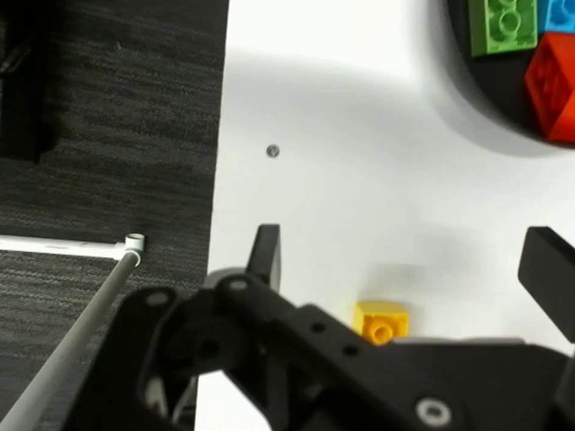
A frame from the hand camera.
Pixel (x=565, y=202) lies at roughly 0.30m from the camera.
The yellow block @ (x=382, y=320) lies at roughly 0.28m from the camera.
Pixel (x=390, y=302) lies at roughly 0.30m from the camera.
